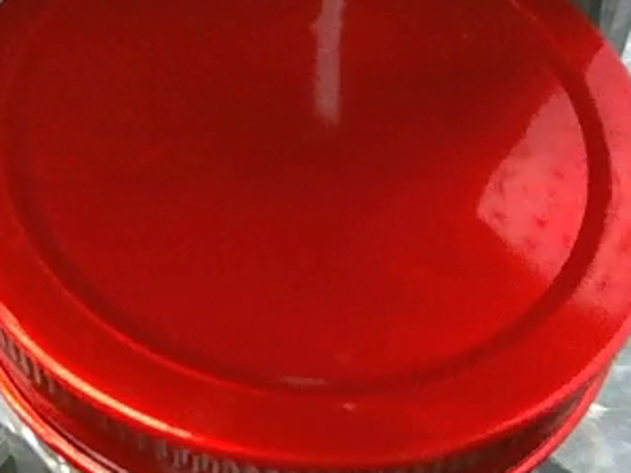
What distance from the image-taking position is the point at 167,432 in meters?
0.061

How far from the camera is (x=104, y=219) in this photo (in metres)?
0.070

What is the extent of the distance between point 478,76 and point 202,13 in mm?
25

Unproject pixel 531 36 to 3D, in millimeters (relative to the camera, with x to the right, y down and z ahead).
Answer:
(20, -18, 87)

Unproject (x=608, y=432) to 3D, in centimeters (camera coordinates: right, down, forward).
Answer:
(6.6, 4.4, 20.5)

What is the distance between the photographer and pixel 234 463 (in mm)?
61

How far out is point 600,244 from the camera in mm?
75

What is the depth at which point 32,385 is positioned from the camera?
2.68 inches

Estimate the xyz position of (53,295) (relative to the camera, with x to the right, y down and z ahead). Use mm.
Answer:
(-19, 4, 65)

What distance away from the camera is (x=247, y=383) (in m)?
0.064

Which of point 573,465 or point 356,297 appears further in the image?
point 573,465

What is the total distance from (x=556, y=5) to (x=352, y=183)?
0.100 ft

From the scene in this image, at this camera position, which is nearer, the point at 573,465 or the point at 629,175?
the point at 629,175

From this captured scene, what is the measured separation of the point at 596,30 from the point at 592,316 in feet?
0.103

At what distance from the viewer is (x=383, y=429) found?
0.063m

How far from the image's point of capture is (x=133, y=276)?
6.7 cm

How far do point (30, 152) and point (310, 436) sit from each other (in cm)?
3.2

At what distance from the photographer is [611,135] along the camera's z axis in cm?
8.2

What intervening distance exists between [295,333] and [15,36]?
3.7cm

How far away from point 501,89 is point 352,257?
2.3 cm
